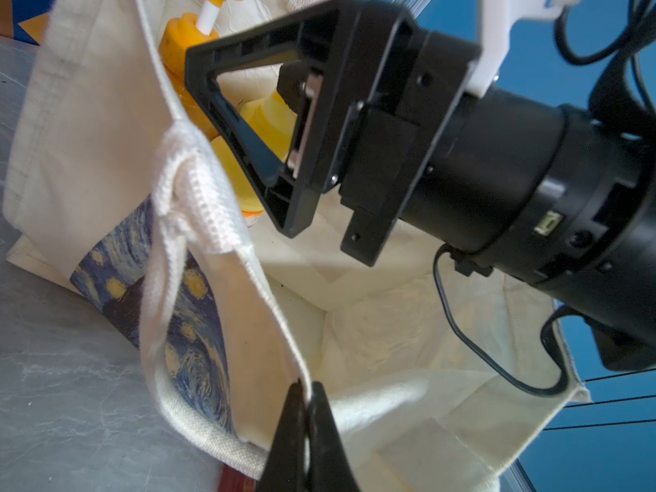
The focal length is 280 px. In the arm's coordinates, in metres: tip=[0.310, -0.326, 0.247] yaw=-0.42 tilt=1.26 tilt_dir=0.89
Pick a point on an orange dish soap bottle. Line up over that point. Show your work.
Orange dish soap bottle: pixel (189, 31)
Spot straight below the gripper: (137, 450)
Offset right in the image ≈ -0.088 m (measured parallel to the ground, though from here the point appears right of the landing spot)
Offset up in the image ≈ 0.160 m
Image right, in the arm's axes = (cos(yaw), sin(yaw)) = (cos(-0.42), sin(-0.42)) = (0.913, -0.408)
Image up, in the arm's axes = (-sin(yaw), cos(yaw)) = (0.408, 0.913)
Move = offset right · image right + offset up · image up = -0.088 · (0.913, -0.408) + 0.160 · (0.408, 0.913) = (-0.015, 0.182) m
New position = tip + move = (0.310, -0.326) + (-0.015, 0.182) = (0.295, -0.144) m
Length of the move = √((-0.015)² + 0.182²) = 0.183 m
Already lined up (within 0.02 m)? 0.183 ≥ 0.02, so no
